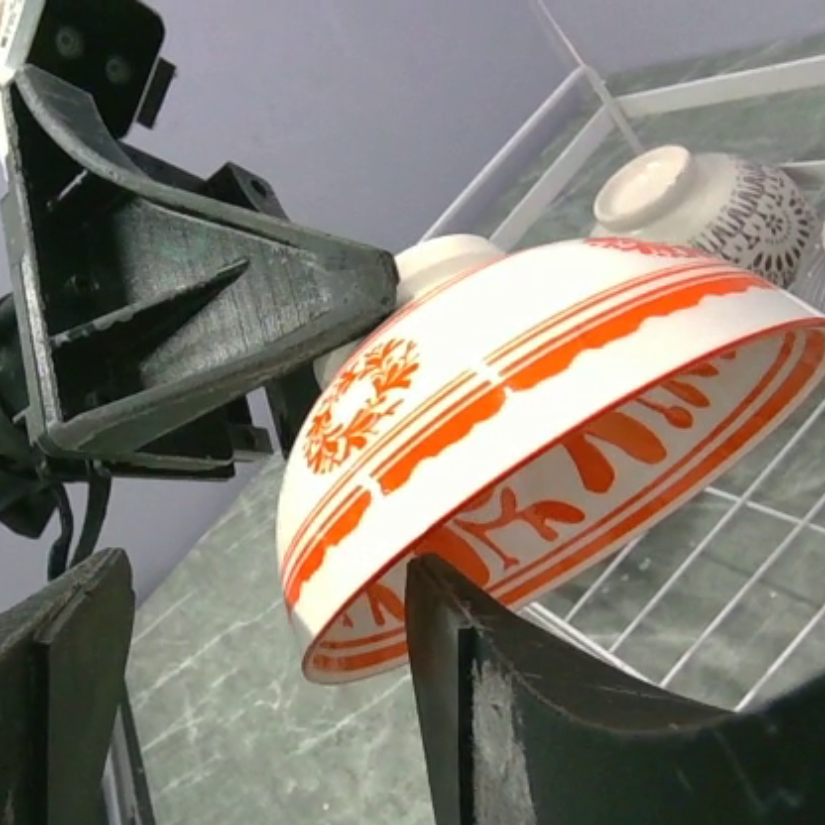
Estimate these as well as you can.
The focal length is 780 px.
Q1. Report the depth value at the dish rack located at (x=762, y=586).
A1. About 12.8 inches

Q2. Which side of the fingers is the dish rack on, and how far over?
A2. 7.8 inches right

